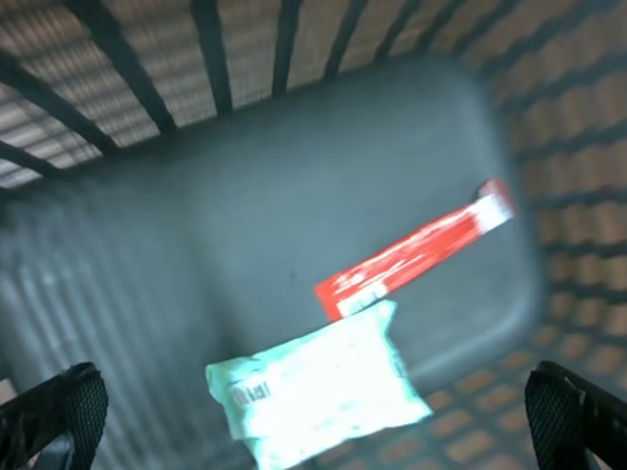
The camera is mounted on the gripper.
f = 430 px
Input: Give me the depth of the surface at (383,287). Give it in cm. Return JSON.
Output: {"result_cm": 30.8}
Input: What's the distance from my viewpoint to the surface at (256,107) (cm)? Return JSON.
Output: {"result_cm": 27.8}
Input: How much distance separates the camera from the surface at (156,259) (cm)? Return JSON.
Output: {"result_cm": 28.2}
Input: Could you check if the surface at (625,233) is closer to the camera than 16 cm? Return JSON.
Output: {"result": false}
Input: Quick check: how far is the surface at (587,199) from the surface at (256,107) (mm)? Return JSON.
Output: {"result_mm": 218}
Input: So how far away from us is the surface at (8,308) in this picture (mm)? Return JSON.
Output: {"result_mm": 262}
